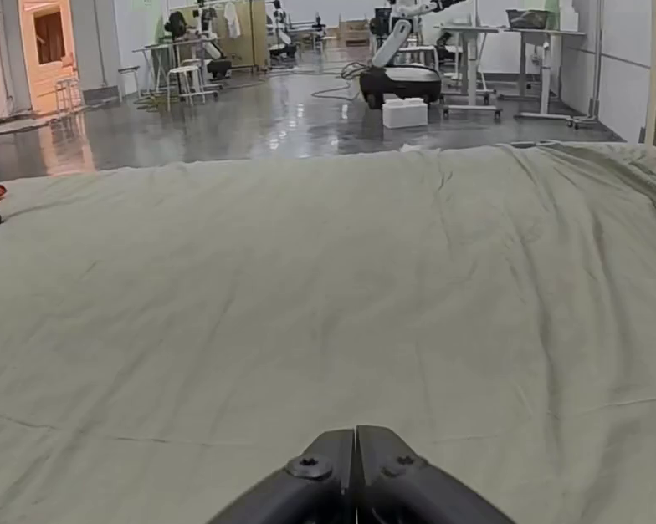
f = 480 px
Which of the spot at (323,144) and the spot at (90,407) is at the greater distance from the camera?
A: the spot at (90,407)
B: the spot at (323,144)
Answer: B
What is the true 3D distance from the spot at (258,473) to the spot at (124,73)?
A: 378.7 centimetres
B: 684.4 centimetres
C: 209.5 centimetres
Answer: B
The spot at (258,473) closer than 19 centimetres to the lens?
A: No
B: Yes
Answer: A
